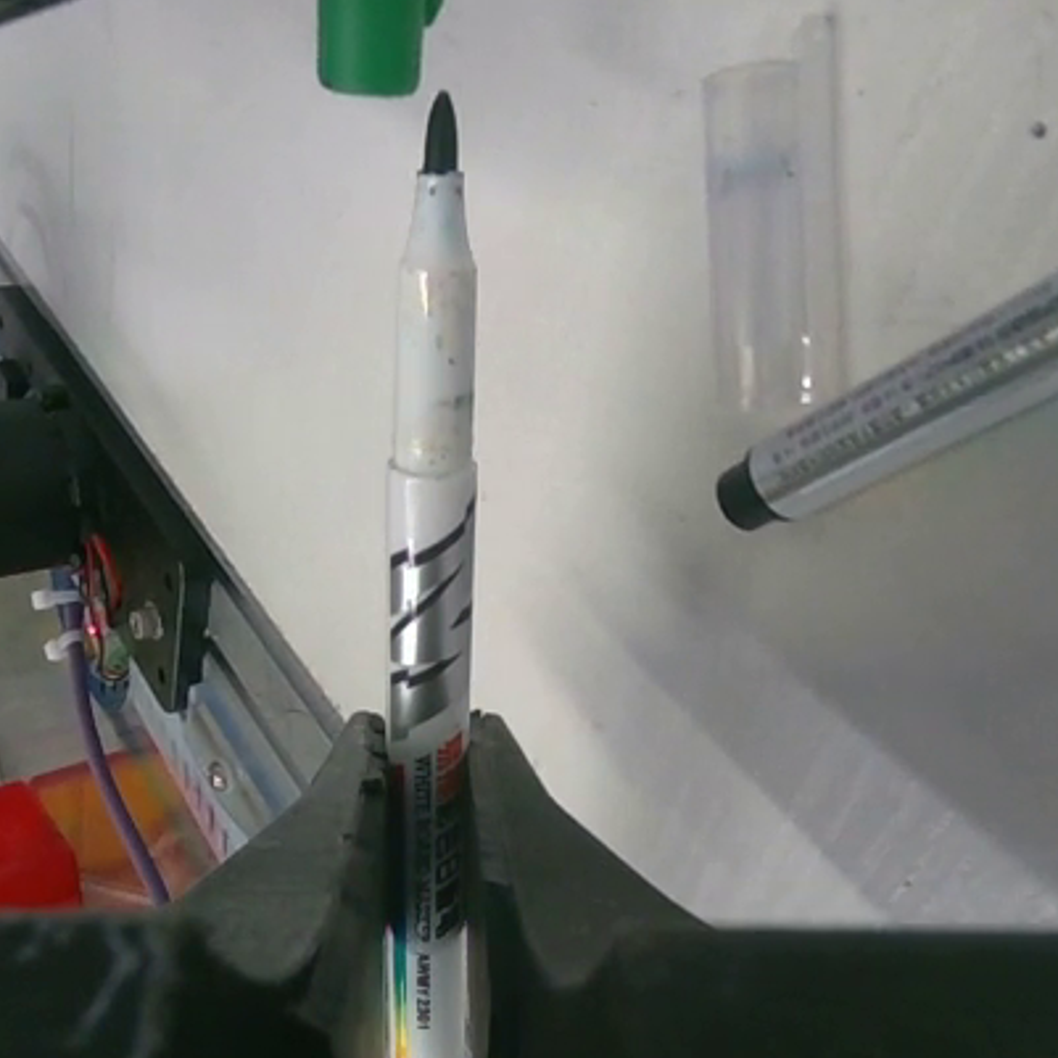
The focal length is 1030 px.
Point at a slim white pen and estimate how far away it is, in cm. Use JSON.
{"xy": [428, 499], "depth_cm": 10.9}
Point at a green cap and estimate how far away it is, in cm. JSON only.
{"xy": [375, 14], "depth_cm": 10.0}
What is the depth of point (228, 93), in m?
0.235
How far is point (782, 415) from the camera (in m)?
0.130
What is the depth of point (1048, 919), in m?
0.115
